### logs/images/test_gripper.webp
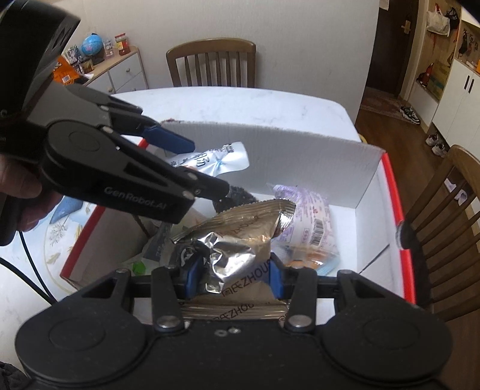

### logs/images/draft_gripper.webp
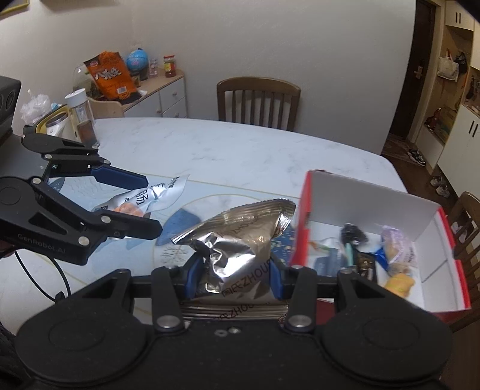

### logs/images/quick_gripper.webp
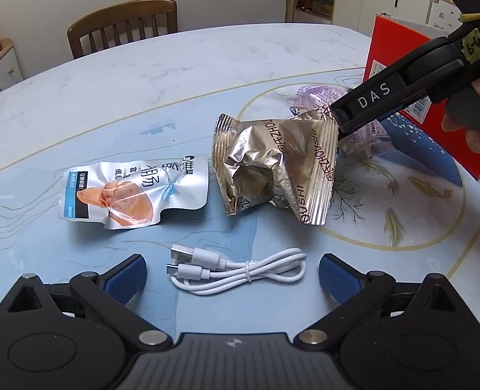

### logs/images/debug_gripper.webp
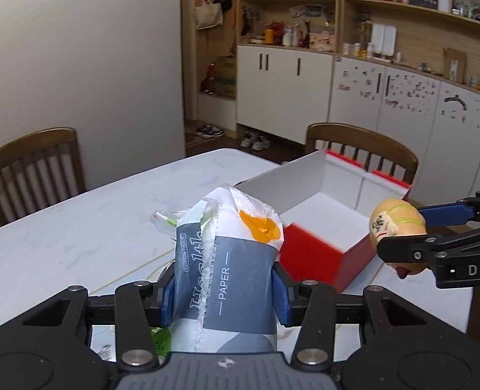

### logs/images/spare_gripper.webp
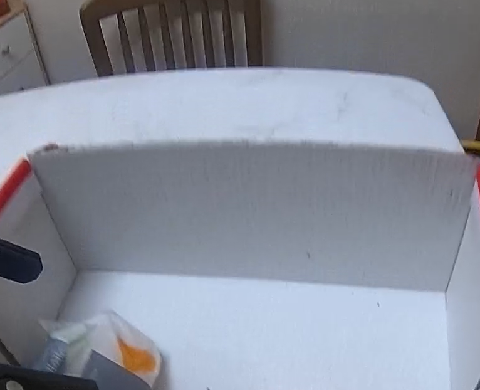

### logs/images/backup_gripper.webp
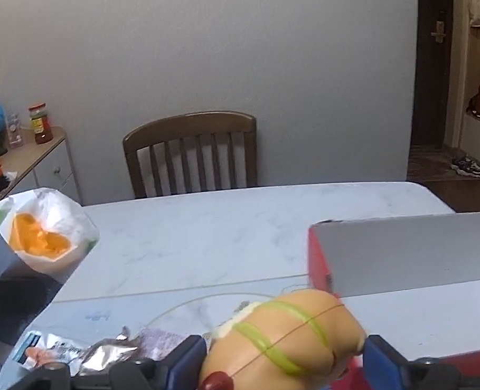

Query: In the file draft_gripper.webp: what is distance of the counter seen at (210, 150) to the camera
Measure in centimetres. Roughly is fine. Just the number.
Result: 57
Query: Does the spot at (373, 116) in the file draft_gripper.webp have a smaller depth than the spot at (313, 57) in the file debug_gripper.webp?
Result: Yes.
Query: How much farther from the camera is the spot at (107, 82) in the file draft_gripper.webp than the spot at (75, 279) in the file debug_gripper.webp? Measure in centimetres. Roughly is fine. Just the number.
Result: 28
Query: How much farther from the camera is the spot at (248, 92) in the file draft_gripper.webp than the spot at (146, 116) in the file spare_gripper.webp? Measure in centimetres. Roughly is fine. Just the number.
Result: 61
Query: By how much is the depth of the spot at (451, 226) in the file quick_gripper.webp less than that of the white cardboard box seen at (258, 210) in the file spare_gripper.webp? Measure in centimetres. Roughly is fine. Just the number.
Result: 10
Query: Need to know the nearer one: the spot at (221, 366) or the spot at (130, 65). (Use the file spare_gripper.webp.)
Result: spot at (221, 366)
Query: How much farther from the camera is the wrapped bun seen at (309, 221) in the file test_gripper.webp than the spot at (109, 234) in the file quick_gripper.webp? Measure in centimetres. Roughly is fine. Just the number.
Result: 4
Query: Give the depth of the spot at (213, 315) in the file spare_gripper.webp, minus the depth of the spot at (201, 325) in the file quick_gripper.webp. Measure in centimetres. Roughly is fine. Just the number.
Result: 17
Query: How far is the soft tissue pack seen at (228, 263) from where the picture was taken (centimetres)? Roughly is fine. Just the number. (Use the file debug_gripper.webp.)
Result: 12
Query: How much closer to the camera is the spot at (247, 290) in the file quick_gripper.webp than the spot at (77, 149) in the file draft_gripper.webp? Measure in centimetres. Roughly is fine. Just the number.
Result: 2
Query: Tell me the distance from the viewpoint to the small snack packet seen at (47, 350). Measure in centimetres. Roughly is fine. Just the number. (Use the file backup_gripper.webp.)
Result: 41
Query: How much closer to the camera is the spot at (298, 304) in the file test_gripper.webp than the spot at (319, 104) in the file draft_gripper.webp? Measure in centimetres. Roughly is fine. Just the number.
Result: 105
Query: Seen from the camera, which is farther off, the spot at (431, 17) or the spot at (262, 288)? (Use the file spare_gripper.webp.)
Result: spot at (431, 17)
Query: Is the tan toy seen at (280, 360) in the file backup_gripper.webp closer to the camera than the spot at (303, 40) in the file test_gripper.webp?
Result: Yes.
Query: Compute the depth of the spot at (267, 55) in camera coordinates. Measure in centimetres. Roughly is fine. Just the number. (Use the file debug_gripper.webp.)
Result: 240
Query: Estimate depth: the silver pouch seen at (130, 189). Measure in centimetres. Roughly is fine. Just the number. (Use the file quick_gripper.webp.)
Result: 18
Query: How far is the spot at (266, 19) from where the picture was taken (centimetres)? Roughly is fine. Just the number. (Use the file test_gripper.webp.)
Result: 79
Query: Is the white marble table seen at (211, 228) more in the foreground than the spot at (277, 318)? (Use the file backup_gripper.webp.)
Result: No.
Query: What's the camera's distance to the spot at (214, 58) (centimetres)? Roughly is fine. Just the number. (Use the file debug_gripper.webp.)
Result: 303
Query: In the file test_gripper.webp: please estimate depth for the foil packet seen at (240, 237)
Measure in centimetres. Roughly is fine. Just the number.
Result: 13
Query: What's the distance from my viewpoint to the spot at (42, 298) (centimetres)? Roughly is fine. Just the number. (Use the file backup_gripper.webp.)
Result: 18
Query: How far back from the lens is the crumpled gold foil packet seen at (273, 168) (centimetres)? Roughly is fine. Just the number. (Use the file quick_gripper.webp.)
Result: 14
